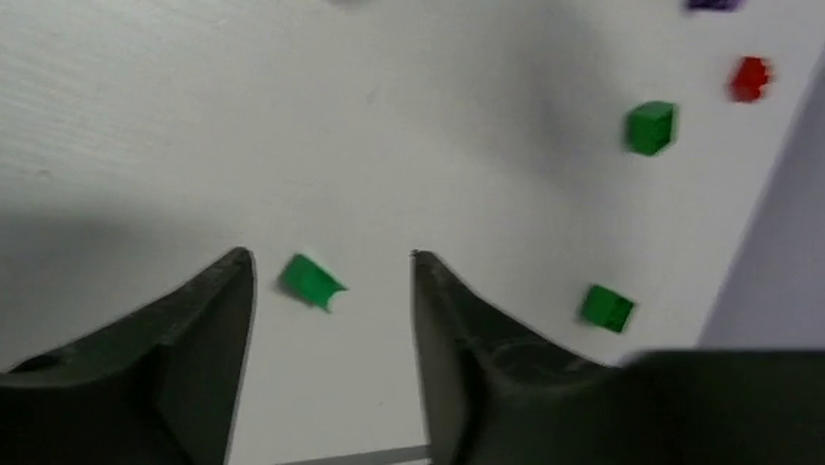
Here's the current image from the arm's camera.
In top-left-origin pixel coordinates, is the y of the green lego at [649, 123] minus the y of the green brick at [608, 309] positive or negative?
negative

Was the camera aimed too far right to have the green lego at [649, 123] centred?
no

